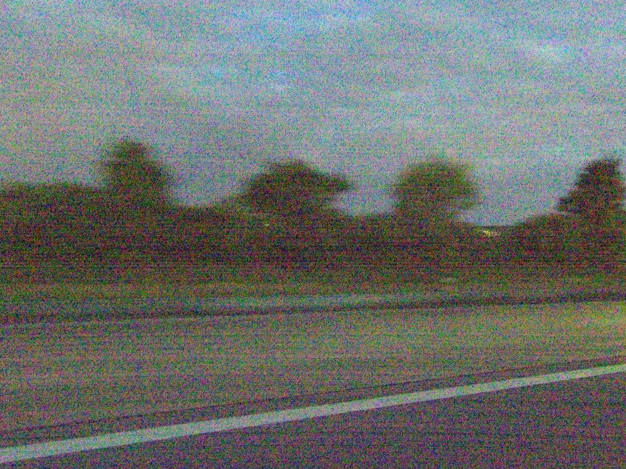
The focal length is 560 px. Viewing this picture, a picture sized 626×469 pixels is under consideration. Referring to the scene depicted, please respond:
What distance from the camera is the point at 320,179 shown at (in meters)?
34.3

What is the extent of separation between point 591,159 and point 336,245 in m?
26.1

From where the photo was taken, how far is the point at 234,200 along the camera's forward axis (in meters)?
30.3

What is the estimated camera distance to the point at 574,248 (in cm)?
4410

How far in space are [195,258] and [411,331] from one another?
2486cm

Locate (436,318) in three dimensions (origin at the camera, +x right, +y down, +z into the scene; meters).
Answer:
(1.53, 1.01, 6.85)

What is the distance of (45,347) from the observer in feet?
15.7

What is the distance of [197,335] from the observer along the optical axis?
539cm

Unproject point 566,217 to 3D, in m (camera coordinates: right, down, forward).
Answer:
(20.38, -1.34, 44.18)

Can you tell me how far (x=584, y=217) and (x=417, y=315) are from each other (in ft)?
147

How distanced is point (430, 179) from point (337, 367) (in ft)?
107

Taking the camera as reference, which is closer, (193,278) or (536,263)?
(193,278)

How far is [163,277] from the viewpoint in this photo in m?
28.5

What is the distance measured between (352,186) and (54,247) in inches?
653

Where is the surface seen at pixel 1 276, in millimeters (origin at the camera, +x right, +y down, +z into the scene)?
(-13723, 1781, 24923)

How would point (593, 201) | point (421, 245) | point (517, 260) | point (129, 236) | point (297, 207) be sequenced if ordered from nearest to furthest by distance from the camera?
point (129, 236), point (297, 207), point (421, 245), point (517, 260), point (593, 201)

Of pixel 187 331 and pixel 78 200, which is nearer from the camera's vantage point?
pixel 187 331

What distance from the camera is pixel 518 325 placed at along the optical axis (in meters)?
7.51

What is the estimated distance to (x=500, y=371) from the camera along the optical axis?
23.0ft

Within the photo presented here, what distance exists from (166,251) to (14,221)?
750 centimetres

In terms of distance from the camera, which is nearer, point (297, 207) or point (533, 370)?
point (533, 370)

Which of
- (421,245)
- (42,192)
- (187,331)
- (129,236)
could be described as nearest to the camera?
(187,331)

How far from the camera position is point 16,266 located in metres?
25.7
